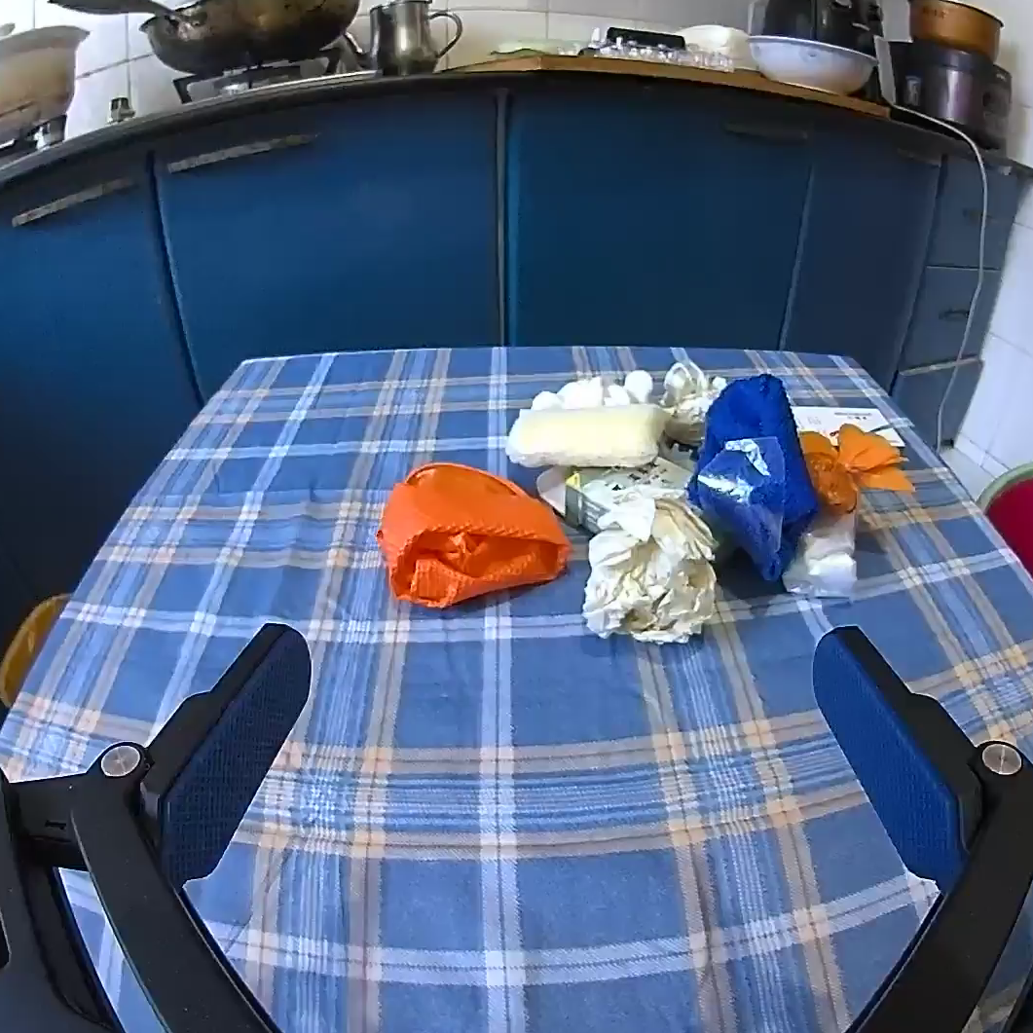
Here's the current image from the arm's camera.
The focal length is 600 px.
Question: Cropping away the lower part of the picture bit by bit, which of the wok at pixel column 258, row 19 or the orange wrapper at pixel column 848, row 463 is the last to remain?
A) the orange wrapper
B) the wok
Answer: B)

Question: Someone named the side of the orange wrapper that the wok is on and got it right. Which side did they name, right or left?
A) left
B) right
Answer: A)

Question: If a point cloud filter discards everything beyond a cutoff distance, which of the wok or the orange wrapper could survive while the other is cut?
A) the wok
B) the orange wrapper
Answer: B)

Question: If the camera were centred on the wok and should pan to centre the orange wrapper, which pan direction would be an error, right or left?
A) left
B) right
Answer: A)

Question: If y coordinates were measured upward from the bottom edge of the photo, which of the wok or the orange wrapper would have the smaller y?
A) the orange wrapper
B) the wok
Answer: A)

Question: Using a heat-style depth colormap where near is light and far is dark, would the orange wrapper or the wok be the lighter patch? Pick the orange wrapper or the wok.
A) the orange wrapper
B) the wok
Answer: A)

